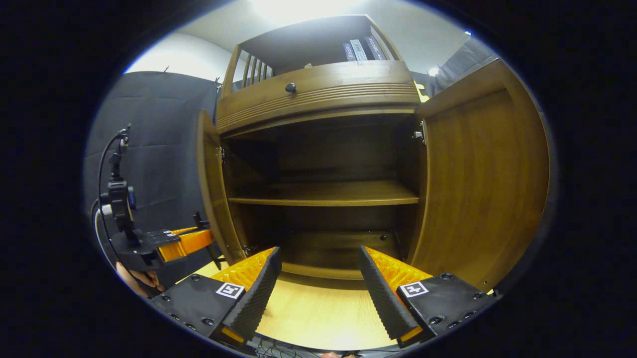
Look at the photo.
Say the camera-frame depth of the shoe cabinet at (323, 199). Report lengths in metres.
0.403 m
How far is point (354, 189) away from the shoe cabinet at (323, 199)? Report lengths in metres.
0.124 m
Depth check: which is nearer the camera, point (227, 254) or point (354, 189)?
point (227, 254)
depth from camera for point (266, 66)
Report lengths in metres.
0.621 m
